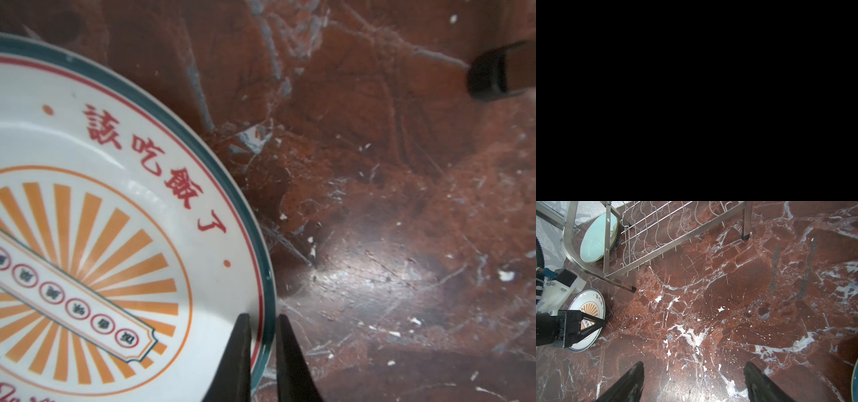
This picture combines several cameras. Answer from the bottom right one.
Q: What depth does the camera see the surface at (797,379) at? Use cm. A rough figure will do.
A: 17 centimeters
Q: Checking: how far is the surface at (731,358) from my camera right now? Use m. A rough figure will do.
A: 0.20 meters
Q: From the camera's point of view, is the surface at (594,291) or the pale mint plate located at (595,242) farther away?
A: The pale mint plate located at (595,242)
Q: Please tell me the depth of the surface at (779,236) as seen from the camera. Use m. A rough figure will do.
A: 0.22 meters
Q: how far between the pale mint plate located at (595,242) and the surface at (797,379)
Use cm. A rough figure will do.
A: 69 centimeters
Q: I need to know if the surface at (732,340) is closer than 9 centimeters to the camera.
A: No
